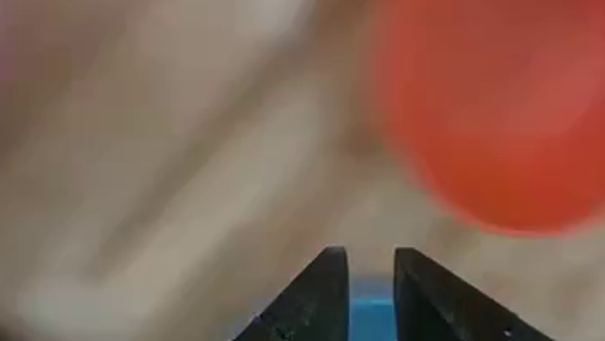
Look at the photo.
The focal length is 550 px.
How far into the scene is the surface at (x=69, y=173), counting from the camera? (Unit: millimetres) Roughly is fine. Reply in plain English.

The camera is 254 mm from the surface at (x=69, y=173).

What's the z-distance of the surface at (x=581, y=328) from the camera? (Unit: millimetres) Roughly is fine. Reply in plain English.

It's about 346 mm away.

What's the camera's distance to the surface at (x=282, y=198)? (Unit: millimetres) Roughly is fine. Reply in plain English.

About 279 mm.

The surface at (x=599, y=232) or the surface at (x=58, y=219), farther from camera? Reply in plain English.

The more distant is the surface at (x=599, y=232).

